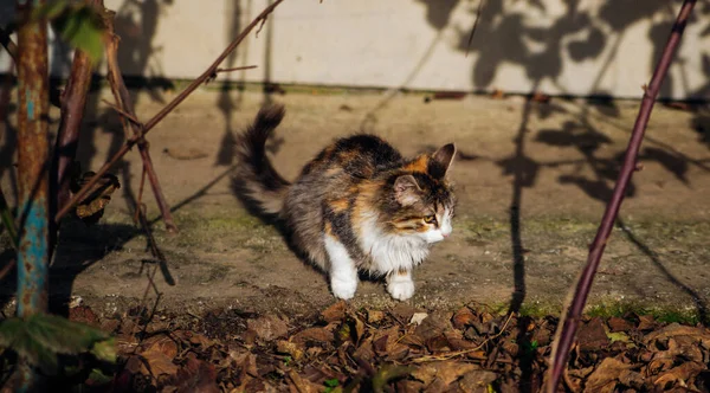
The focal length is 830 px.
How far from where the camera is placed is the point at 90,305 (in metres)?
3.40

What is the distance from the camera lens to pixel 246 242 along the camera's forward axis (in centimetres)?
413

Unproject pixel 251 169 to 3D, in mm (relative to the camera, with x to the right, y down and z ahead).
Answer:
(-515, -132, 4145)

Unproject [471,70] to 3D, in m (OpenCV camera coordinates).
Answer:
(0.88, -0.95, 6.30)

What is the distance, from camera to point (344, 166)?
3.80 metres

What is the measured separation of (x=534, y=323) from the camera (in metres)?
3.49

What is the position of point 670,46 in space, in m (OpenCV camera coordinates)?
(0.85, -0.40, 2.23)

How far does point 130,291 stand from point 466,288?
1.46m

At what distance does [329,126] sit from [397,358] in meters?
2.70

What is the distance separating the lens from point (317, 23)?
6.16 m

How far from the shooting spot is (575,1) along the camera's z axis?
20.2 ft

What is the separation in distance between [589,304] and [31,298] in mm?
2269

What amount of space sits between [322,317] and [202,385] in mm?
676

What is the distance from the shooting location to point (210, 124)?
5691mm

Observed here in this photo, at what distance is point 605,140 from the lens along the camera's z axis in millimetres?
5668

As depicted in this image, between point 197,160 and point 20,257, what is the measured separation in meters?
2.70

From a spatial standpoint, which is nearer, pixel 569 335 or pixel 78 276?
pixel 569 335

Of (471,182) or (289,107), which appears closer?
(471,182)

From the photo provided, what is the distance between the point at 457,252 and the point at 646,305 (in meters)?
0.92

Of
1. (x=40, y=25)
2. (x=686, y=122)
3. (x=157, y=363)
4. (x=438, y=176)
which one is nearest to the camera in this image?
(x=40, y=25)

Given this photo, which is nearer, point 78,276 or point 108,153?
point 78,276

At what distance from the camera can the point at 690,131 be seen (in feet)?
19.0

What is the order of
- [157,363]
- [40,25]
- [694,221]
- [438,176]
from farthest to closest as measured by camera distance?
[694,221]
[438,176]
[157,363]
[40,25]
